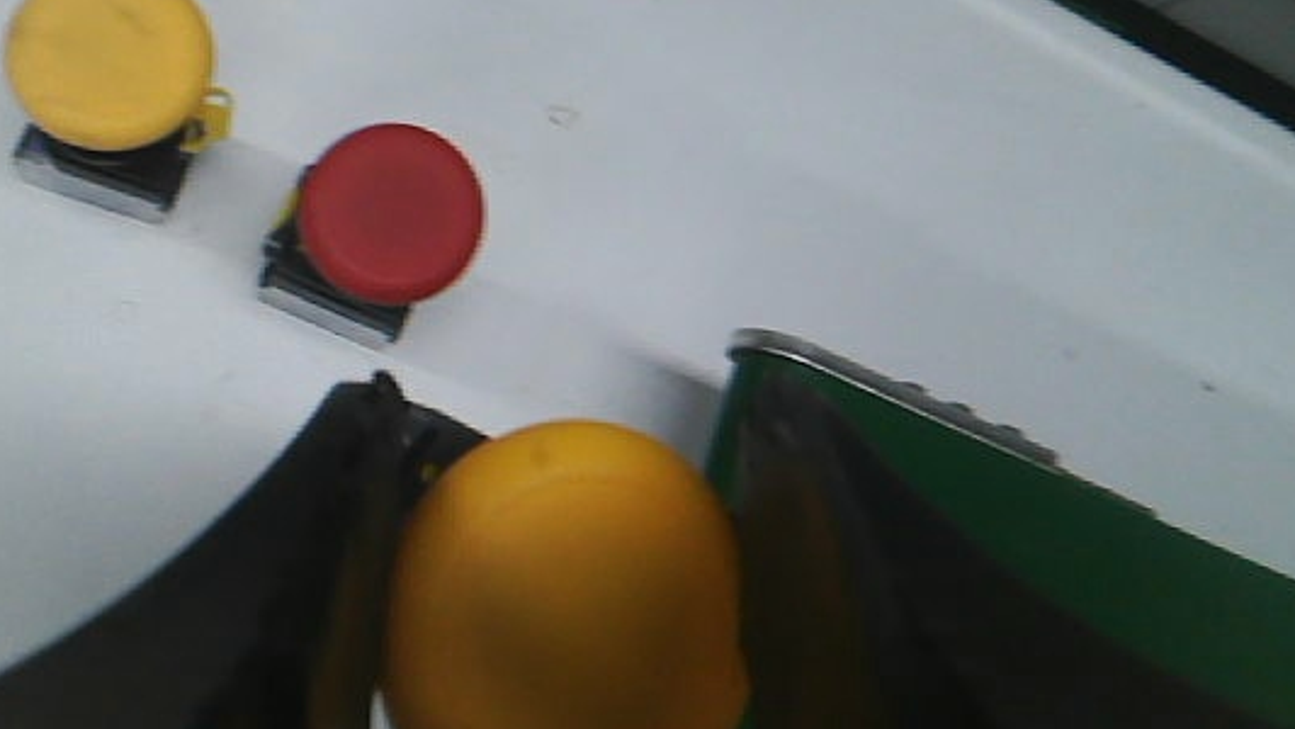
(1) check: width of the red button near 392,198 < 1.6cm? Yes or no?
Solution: No.
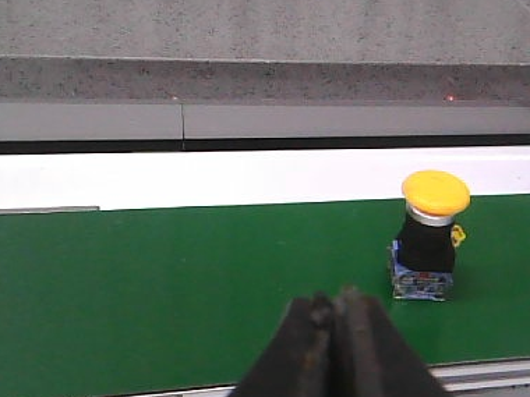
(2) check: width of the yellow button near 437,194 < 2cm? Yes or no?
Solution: No.
